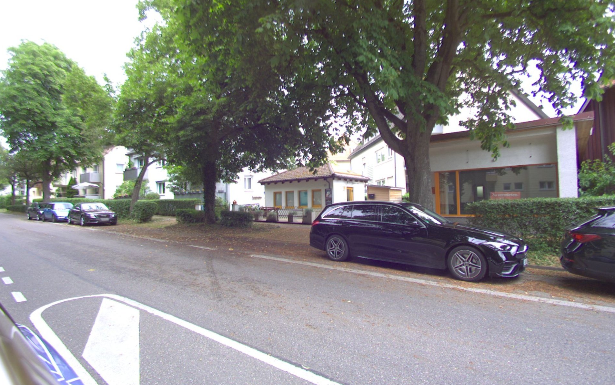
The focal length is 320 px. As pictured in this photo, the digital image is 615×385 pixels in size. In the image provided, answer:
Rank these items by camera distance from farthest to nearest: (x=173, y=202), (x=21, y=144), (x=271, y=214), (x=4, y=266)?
(x=21, y=144) → (x=173, y=202) → (x=271, y=214) → (x=4, y=266)

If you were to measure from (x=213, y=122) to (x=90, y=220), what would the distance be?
39.7 ft

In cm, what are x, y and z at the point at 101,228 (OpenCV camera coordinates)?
(-1177, 198, 1818)

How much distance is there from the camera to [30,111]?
31.3m

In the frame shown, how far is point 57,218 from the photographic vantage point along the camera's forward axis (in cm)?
2208

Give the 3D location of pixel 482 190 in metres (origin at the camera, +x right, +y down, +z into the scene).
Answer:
(10.22, -0.13, 18.99)

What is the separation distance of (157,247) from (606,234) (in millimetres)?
10761

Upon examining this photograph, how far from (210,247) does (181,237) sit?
3619 millimetres

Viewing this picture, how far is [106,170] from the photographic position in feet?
137

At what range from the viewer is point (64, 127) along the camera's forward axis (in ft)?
94.5

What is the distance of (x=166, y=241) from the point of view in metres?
11.7

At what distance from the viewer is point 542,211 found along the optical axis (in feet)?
24.9

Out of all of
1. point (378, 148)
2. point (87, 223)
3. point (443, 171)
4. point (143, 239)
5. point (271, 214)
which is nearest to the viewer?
point (143, 239)

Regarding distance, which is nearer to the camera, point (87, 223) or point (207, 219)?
point (207, 219)

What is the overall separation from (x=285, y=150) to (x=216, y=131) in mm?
4377

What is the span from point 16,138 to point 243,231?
2855 cm

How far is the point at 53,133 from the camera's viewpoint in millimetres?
29988

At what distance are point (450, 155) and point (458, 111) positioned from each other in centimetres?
723

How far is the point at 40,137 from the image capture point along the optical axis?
31.7m

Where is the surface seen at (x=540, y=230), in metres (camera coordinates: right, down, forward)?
(5.58, 0.89, 7.79)

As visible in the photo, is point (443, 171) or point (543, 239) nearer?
point (543, 239)

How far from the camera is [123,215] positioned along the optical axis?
21.6 m

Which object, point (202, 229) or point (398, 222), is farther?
point (202, 229)
